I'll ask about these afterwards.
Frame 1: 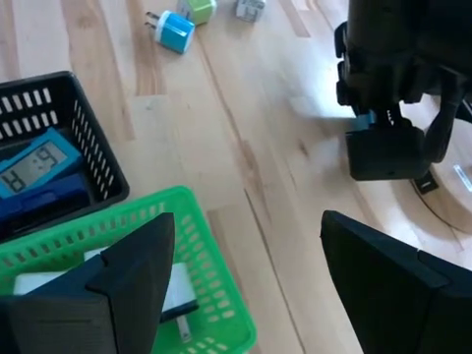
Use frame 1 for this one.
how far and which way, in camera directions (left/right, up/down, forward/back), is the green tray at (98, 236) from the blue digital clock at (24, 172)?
0.06 m to the right; 0.04 m down; 0.02 m back
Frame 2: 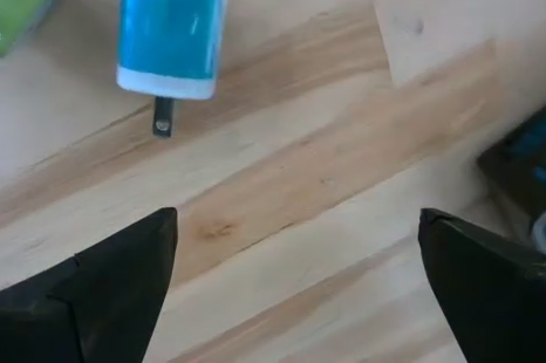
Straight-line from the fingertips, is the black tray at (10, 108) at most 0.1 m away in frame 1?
Nope
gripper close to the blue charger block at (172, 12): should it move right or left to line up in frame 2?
Left
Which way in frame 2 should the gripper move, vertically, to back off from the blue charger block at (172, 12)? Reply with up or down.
Down
